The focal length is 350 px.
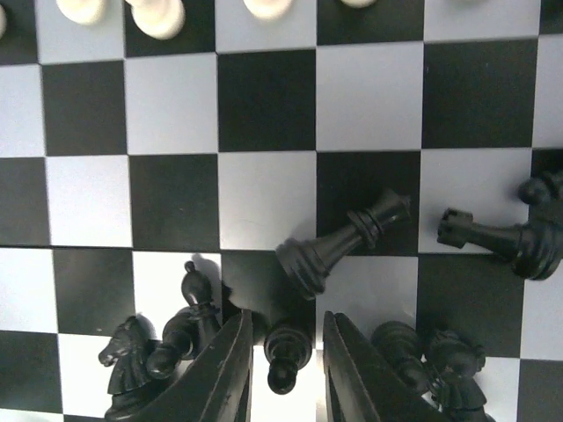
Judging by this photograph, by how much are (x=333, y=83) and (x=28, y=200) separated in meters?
0.113

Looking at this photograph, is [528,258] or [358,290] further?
[358,290]

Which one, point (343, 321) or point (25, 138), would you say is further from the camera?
point (25, 138)

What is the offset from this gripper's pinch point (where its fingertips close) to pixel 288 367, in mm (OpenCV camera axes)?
(0, 13, 6)

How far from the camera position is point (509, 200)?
0.102 metres

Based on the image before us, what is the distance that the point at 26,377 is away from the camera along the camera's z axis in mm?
129

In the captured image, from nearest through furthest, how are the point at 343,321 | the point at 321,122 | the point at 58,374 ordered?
the point at 343,321 < the point at 321,122 < the point at 58,374

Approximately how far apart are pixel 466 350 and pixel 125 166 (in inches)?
4.67

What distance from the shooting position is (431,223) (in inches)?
4.14

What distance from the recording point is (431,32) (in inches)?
3.94

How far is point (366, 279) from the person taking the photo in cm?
10.9

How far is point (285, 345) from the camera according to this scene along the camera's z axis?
106mm

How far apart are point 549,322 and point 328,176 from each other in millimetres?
80

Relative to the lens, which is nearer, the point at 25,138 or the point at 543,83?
the point at 543,83

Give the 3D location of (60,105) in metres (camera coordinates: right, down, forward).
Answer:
(-0.075, -0.036, 0.117)

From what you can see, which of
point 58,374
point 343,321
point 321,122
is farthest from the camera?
point 58,374

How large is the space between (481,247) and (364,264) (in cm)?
3.5

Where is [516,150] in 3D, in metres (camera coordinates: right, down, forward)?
(0.070, -0.018, 0.100)

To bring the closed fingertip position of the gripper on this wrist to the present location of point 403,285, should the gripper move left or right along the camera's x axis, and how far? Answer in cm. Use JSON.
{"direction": "right", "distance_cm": 3.7}

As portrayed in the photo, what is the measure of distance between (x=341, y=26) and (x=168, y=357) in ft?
0.361

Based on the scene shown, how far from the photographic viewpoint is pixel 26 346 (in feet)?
0.419

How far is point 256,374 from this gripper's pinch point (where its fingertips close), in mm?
32

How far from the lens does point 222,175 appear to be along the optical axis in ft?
0.367

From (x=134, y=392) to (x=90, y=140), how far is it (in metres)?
0.085

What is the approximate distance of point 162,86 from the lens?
0.366 ft

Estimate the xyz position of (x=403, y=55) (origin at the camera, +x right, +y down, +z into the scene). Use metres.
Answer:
(0.037, -0.046, 0.102)

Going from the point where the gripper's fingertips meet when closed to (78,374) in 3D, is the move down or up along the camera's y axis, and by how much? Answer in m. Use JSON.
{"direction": "down", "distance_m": 0.027}
